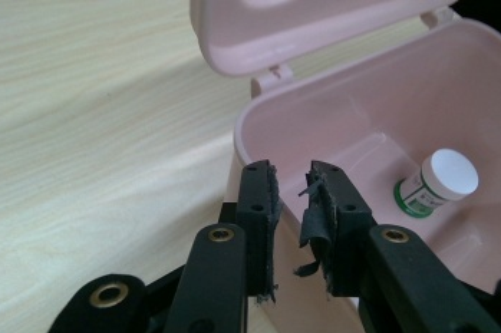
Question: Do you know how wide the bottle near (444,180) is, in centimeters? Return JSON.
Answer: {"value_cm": 3.2}

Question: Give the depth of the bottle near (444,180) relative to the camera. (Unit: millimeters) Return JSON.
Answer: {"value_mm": 232}

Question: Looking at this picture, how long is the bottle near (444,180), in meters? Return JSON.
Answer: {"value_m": 0.067}

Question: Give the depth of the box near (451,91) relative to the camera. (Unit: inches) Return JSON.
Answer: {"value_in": 9.9}

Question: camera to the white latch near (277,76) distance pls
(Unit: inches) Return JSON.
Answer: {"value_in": 5.6}

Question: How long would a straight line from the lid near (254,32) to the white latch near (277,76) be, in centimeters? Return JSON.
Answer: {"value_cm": 2.2}

